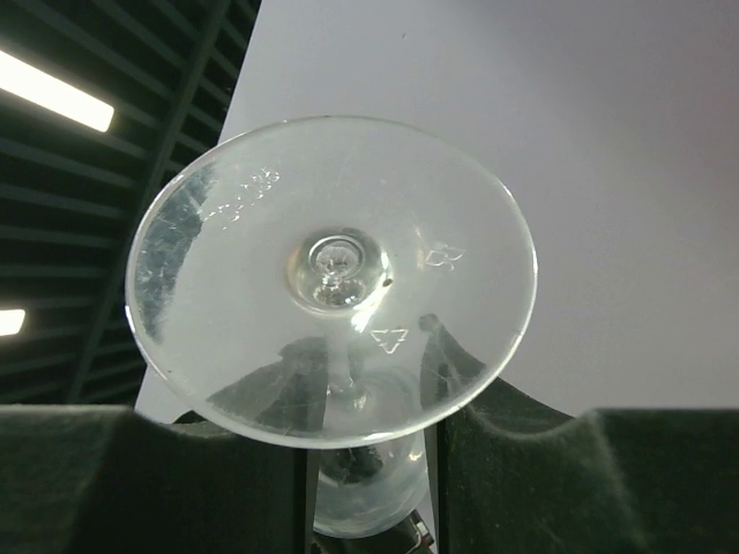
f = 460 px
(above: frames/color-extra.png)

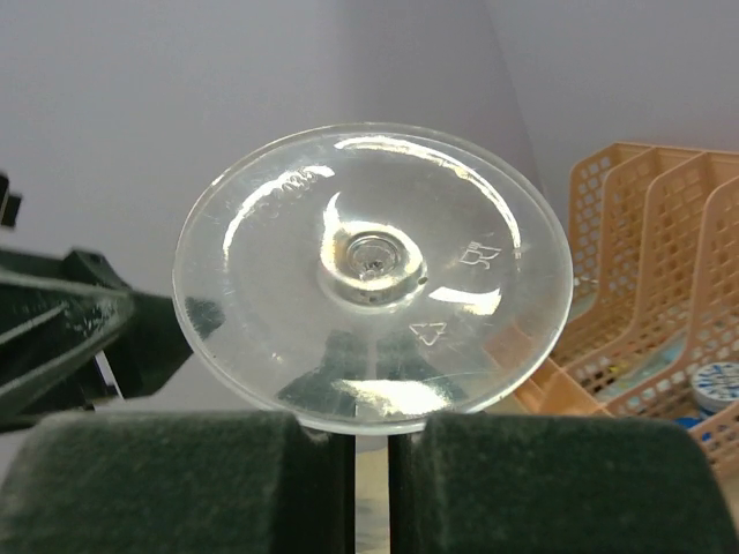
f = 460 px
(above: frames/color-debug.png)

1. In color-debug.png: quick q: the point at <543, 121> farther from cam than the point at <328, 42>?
yes
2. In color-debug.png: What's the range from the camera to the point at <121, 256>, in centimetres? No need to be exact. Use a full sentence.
From where the picture was taken, the point at <121, 256> is about 58 cm away.
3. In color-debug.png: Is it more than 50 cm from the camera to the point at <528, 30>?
yes
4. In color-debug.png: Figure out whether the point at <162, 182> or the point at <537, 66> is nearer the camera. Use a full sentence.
Checking the point at <537, 66> against the point at <162, 182>, the one with less depth is the point at <162, 182>.
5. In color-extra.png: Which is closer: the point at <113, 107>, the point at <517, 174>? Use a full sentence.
Looking at the point at <113, 107> and the point at <517, 174>, the camera sits closer to the point at <517, 174>.
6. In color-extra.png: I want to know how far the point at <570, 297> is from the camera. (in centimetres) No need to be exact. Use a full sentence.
Along the camera's viewing axis, the point at <570, 297> is 58 cm out.
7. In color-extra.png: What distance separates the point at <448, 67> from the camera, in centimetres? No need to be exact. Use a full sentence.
The estimated depth of the point at <448, 67> from the camera is 60 cm.
